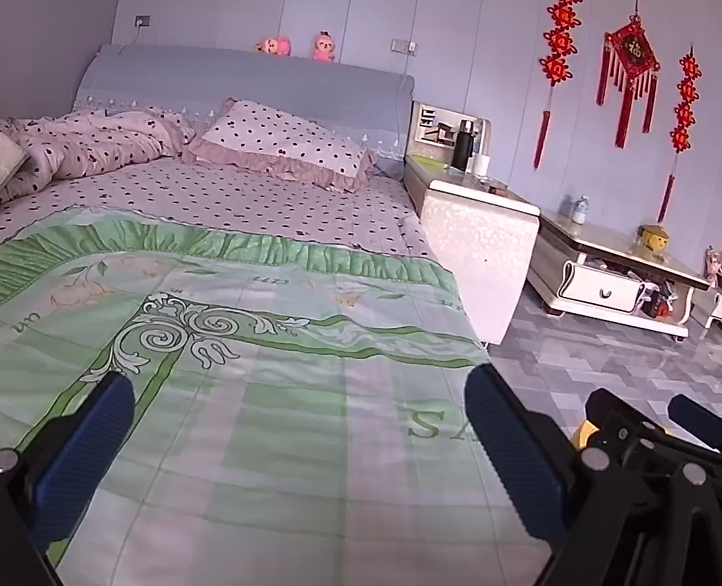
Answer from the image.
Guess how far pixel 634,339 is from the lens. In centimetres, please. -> 212
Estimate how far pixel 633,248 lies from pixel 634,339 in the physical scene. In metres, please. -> 0.57
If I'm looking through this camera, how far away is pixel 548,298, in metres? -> 2.16
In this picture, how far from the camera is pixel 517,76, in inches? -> 87
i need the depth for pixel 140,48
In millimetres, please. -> 1982
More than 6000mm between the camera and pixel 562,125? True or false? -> false
